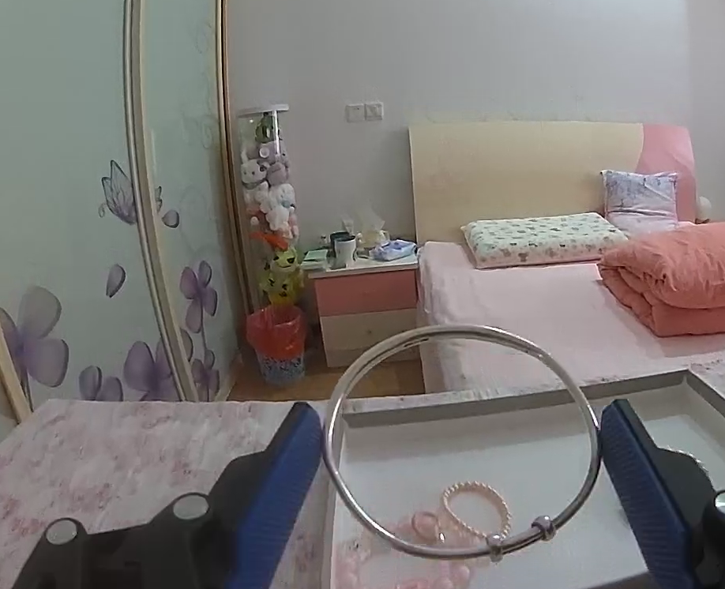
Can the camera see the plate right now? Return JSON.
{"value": false}
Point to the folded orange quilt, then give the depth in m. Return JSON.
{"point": [718, 275], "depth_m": 1.03}
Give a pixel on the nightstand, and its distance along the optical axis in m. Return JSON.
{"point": [362, 295], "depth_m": 2.08}
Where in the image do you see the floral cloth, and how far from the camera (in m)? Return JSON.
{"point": [149, 485], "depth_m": 0.38}
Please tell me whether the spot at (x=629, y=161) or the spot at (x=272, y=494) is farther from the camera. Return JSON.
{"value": "spot at (x=629, y=161)"}
